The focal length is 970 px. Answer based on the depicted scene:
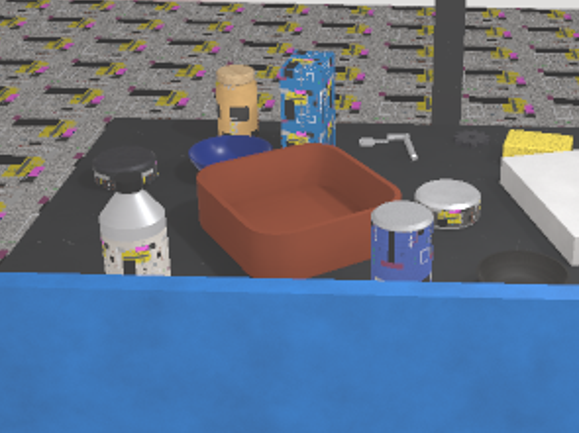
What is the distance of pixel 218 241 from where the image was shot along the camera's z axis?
1219 mm

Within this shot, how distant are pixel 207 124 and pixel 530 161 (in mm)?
537

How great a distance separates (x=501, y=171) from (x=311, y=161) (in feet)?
0.873

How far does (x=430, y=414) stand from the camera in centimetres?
73.0

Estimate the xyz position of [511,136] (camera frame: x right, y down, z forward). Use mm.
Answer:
(326, -118, 1407)

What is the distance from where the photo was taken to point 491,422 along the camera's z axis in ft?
2.387

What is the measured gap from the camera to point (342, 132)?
5.030 ft

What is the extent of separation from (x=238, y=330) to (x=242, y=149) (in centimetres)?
74.9

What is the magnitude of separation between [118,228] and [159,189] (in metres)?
0.326

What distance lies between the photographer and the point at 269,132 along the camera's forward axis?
1541 mm

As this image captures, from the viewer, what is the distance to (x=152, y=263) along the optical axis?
3.518 feet

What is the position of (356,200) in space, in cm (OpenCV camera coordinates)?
(8.9, -2.1, 129.5)

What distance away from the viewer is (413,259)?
100.3 centimetres

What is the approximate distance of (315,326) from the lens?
0.705m

